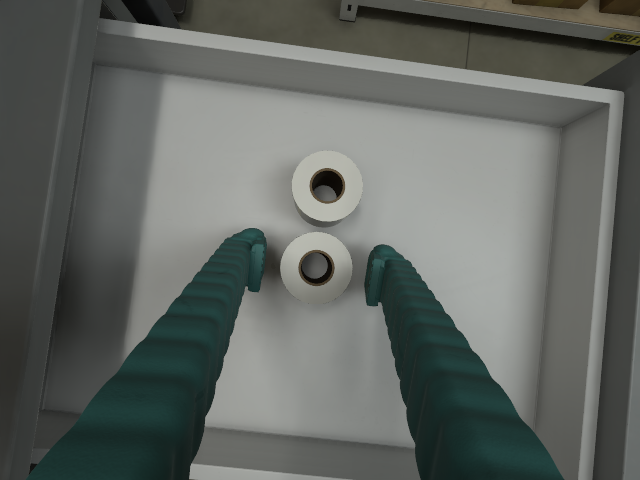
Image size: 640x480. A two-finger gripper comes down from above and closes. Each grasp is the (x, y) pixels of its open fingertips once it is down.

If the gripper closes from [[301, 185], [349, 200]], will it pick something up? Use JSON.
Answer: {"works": false, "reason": "too_narrow"}

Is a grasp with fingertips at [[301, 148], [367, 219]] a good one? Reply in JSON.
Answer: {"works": true}

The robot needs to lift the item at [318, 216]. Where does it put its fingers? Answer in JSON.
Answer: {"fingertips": [[282, 179], [368, 206]]}

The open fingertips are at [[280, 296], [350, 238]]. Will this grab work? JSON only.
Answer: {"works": true}

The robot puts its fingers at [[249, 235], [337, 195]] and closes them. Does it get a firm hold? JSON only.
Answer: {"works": false, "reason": "misses"}

